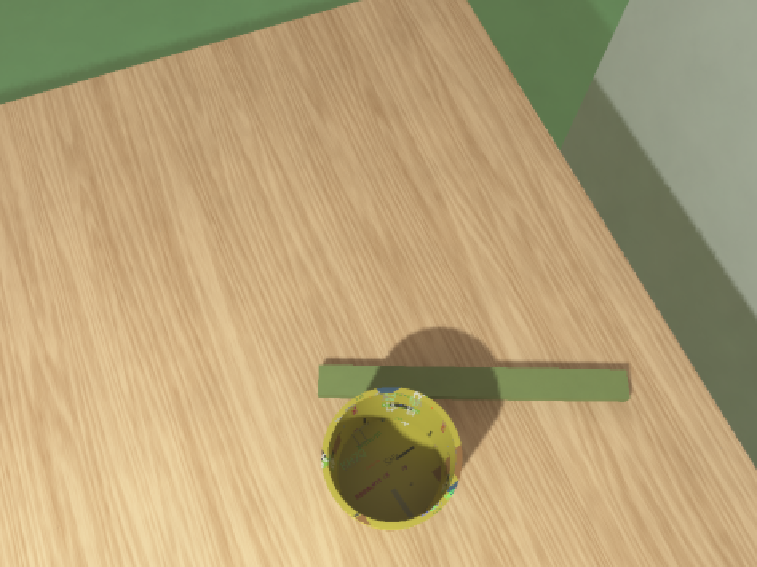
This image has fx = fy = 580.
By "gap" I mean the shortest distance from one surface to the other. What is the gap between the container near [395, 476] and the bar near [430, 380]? 0.014 meters
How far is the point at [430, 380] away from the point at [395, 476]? 0.086 meters
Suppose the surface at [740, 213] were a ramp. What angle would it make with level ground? 90 deg
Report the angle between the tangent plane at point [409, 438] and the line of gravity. 90 deg
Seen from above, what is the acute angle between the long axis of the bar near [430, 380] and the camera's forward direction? 90 deg
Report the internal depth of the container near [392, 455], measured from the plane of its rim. 0.082 meters
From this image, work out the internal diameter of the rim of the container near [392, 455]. 0.089 meters
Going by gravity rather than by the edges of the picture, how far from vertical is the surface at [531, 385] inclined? 90 deg
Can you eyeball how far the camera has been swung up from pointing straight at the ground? 25 deg
